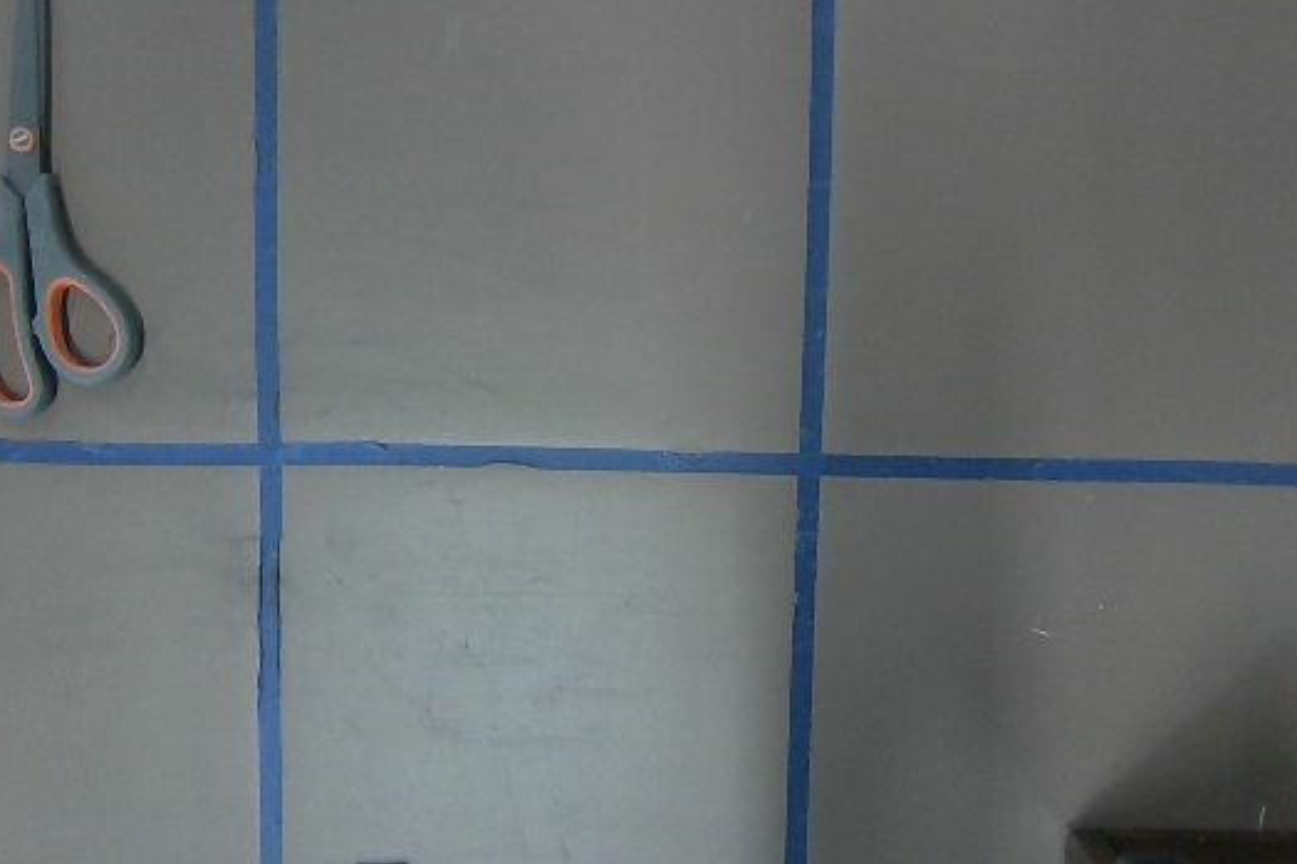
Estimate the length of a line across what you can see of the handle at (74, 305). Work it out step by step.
Real size ≈ 7.6 cm
Opposite edges: (28, 229), (118, 377)
Size in pixels = √((118 - 28)² + (377 - 229)²) = 173 px
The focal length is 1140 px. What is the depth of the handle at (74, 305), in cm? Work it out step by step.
Depth = focal length · real size / size in pixels = 1140 · 7.6 / 173 = 50.1 cm
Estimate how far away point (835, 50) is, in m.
0.493
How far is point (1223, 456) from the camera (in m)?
0.502
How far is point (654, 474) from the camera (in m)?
0.511
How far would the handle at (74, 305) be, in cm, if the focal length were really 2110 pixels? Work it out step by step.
Depth = focal length · real size / size in pixels = 2110 · 7.6 / 173 = 92.7 cm
